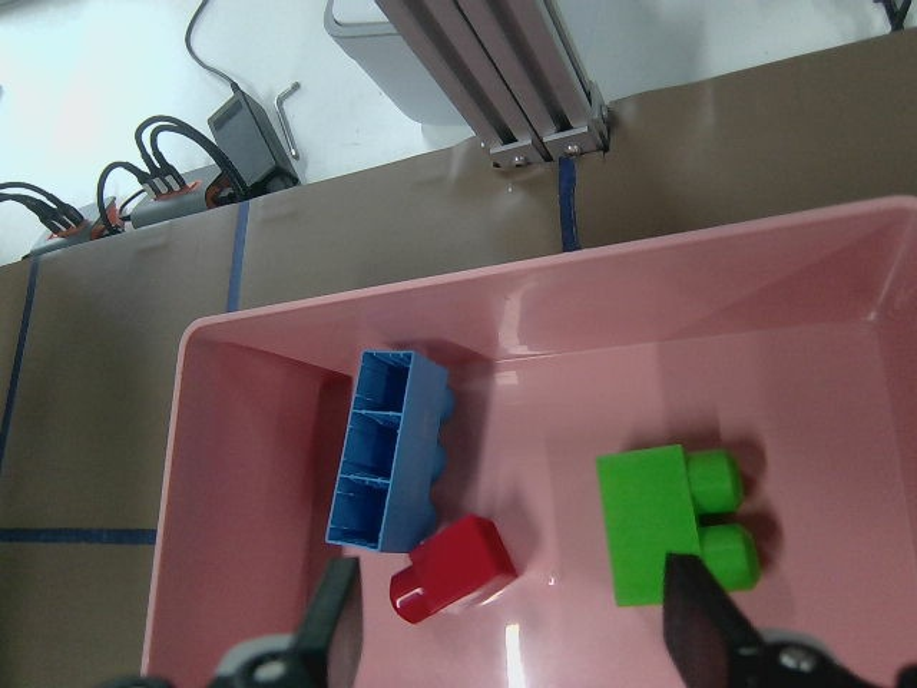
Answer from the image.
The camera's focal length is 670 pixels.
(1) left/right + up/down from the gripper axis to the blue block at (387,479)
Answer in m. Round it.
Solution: You'd move 0.05 m to the left and 0.03 m down.
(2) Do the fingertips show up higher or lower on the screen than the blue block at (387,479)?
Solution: In the shot, the fingertips appear lower than the blue block at (387,479).
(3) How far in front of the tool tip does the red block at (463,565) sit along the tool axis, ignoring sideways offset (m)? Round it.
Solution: Approx. 0.16 m.
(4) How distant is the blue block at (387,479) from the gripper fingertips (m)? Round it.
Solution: Looks like 0.19 m.
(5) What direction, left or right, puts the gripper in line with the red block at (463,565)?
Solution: Left.
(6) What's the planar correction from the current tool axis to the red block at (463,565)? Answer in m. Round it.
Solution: To center the red block at (463,565) on the tool axis, the gripper moves 0.01 m to the left and 0.07 m down.
